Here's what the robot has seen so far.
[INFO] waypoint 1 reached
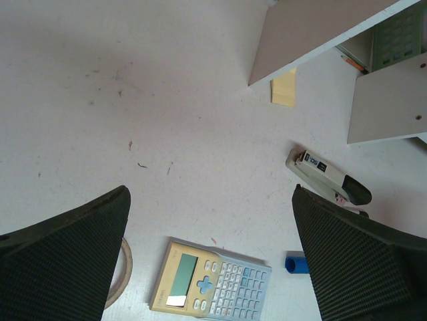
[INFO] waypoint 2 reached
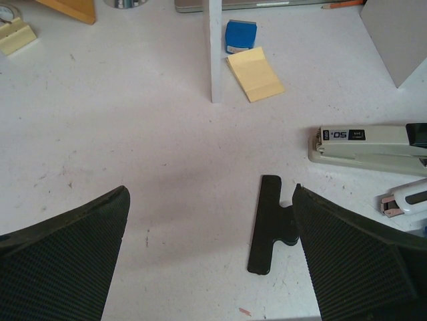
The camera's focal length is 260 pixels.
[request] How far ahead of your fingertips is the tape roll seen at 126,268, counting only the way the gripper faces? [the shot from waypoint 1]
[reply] 13 millimeters
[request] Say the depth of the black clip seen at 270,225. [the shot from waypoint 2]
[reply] 258 millimeters
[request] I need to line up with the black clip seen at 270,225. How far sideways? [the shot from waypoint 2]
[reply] right 58 millimeters
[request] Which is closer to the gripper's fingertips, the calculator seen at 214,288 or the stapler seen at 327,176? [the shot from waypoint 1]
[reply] the calculator
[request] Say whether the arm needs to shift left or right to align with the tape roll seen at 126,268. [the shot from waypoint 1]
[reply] left
